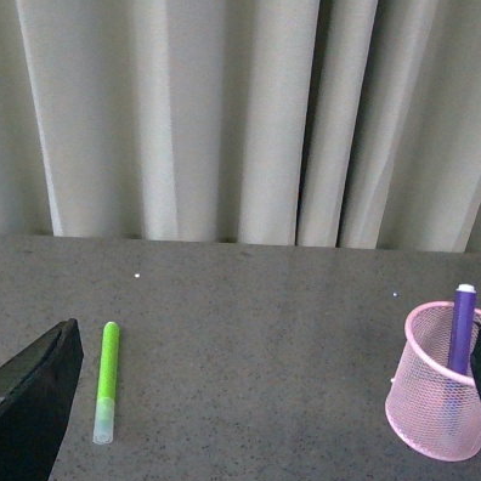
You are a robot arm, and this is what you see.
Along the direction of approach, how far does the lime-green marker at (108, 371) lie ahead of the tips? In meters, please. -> Approx. 0.243 m
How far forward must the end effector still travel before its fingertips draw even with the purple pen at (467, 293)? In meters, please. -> Approx. 0.236 m
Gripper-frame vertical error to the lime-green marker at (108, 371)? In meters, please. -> Down: 0.254 m
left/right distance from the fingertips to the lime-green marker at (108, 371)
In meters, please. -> Left: 0.117 m
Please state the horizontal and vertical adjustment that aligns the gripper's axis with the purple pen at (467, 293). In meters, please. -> Right: 0.183 m; down: 0.162 m
